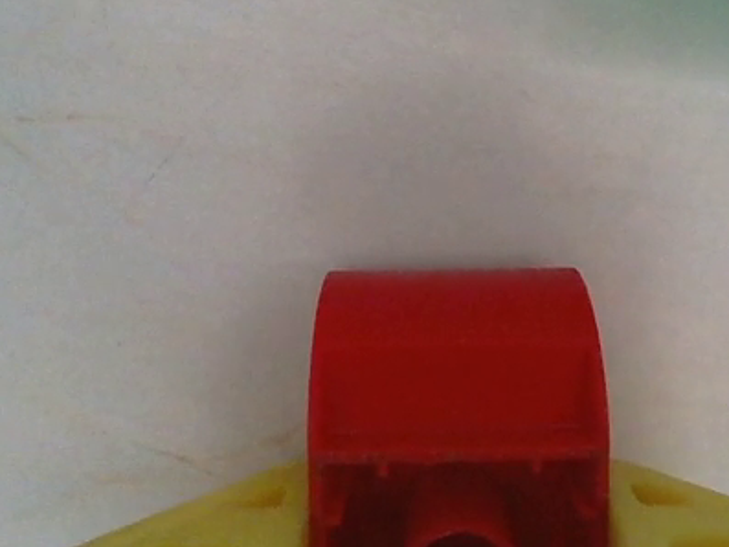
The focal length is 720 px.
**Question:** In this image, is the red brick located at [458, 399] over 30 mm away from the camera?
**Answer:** Yes

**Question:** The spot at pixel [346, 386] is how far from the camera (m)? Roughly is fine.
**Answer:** 0.08 m

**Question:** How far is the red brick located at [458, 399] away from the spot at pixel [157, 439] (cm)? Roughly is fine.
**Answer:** 5 cm

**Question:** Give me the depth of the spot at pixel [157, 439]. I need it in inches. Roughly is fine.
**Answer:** 4 in

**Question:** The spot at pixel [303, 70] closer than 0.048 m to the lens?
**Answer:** No

